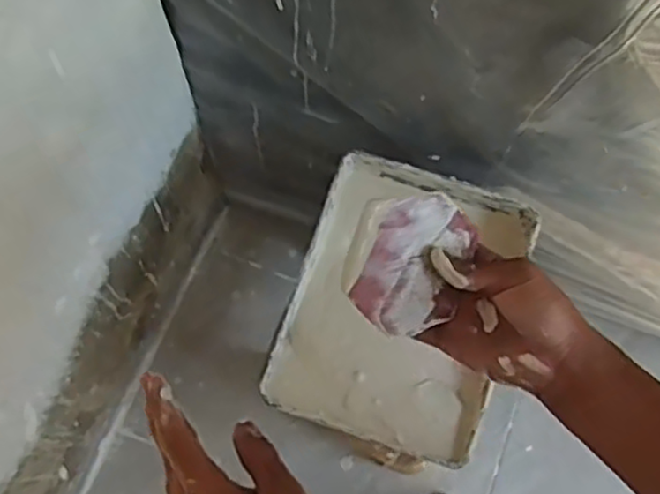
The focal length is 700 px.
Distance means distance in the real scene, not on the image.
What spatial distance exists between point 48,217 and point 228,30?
0.994 ft

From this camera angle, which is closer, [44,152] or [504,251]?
[44,152]

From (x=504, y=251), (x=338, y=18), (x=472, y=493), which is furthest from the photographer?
(x=472, y=493)

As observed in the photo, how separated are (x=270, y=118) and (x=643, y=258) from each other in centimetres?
58.8

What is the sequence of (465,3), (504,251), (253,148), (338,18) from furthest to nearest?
(253,148) > (504,251) > (338,18) > (465,3)

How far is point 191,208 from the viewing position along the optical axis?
1.25 meters

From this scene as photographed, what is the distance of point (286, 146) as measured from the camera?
3.696 ft

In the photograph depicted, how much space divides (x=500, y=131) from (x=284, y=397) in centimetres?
42.3

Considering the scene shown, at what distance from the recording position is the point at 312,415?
876 mm

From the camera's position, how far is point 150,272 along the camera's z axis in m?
1.17

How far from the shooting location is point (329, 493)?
125.9 cm

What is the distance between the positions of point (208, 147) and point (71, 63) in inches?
20.57

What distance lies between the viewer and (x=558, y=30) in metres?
0.64

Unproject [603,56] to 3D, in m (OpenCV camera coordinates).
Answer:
(0.256, -0.178, 0.656)

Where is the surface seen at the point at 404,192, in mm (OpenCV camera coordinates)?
(102, -74, 962)

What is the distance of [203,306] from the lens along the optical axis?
4.531 feet

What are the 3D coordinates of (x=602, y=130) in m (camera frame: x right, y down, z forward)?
(0.306, -0.130, 0.790)

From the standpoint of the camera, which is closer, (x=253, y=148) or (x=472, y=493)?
(x=253, y=148)

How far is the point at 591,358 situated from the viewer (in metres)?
0.46

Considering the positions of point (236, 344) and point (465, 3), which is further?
point (236, 344)

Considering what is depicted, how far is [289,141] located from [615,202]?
1.599 feet

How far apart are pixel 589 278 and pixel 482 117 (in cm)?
43.5

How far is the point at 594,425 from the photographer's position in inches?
17.99
